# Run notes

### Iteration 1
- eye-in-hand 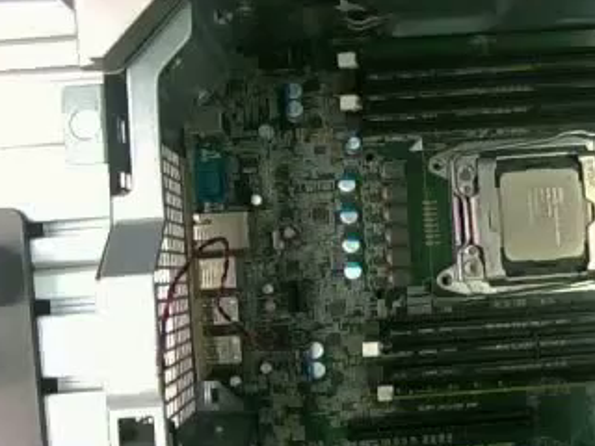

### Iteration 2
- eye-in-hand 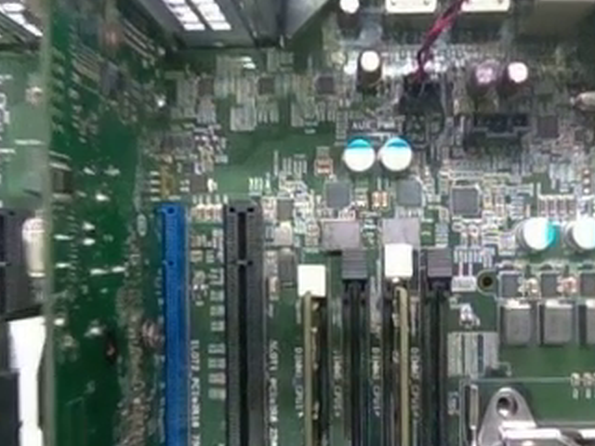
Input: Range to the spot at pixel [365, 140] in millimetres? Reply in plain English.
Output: That's 194 mm.
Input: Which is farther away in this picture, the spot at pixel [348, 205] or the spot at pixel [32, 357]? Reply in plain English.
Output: My answer is the spot at pixel [348, 205].
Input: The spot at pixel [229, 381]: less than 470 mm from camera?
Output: yes
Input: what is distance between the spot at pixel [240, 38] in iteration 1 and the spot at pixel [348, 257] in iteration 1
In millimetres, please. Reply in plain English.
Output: Straight line: 113 mm.
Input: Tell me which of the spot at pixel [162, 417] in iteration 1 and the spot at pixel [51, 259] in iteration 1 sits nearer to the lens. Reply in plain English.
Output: The spot at pixel [162, 417] in iteration 1 is closer to the camera.
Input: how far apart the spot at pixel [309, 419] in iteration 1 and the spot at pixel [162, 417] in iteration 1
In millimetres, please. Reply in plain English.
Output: About 157 mm, straight-line.
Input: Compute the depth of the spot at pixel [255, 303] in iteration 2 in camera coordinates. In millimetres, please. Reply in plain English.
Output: About 191 mm.
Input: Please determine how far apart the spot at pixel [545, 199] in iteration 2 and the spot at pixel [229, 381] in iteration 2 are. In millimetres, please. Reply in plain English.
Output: Just about 95 mm.
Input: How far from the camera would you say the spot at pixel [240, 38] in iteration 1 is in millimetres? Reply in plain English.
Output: Somewhere near 339 mm.
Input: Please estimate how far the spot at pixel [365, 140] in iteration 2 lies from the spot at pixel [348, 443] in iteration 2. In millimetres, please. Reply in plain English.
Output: It's about 79 mm.
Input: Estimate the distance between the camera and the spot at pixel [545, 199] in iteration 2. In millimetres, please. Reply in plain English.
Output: Depth: 189 mm.
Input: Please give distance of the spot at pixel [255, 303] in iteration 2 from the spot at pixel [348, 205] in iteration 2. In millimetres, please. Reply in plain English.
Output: I'd say 35 mm.
